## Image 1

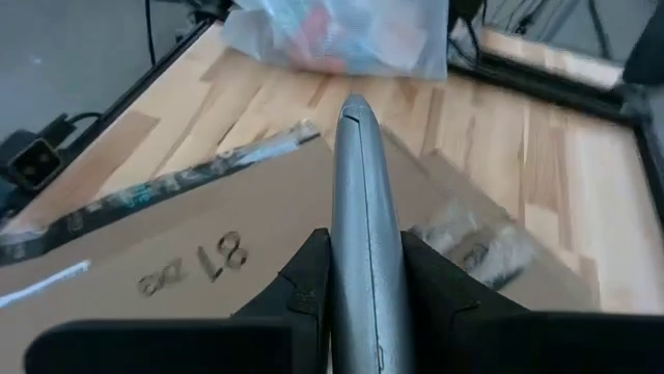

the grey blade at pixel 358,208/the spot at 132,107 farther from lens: The spot at 132,107.
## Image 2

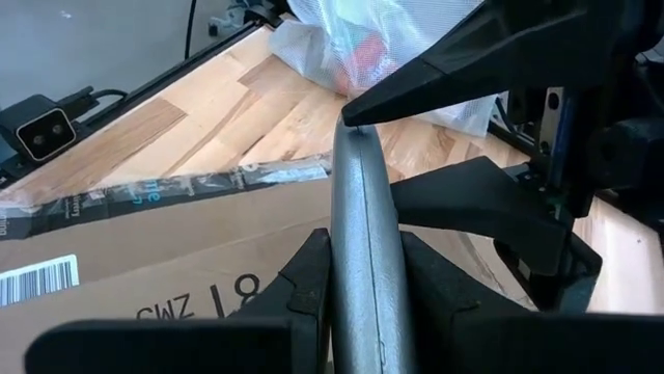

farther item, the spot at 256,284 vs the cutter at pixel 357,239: The spot at 256,284.
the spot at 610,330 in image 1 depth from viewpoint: 3.5cm.
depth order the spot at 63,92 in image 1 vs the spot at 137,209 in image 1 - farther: The spot at 63,92 in image 1.
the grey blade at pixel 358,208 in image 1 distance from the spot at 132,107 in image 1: 45.2cm.
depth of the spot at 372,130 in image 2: 12.6cm.
